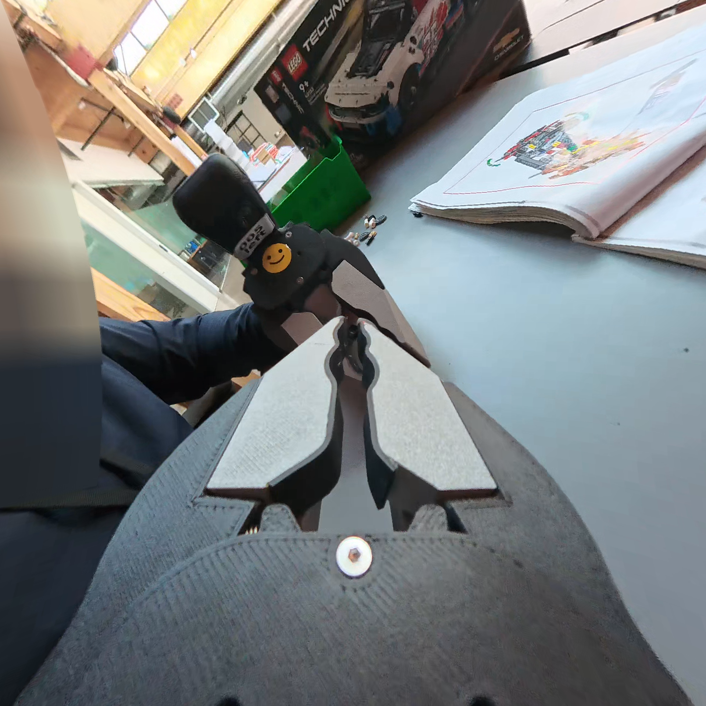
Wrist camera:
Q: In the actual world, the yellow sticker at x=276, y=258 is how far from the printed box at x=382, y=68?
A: ~58.2 cm
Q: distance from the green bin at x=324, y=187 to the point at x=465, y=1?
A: ~36.7 cm
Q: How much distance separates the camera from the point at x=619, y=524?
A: ~11.7 cm
